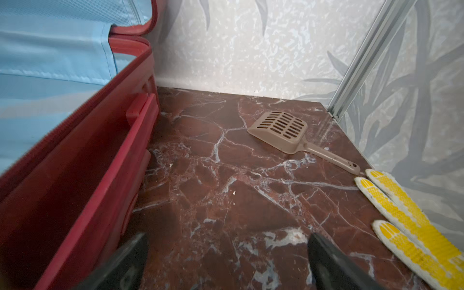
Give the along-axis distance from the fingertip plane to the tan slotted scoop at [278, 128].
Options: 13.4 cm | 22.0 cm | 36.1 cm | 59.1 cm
22.0 cm
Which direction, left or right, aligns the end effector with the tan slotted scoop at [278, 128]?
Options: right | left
right
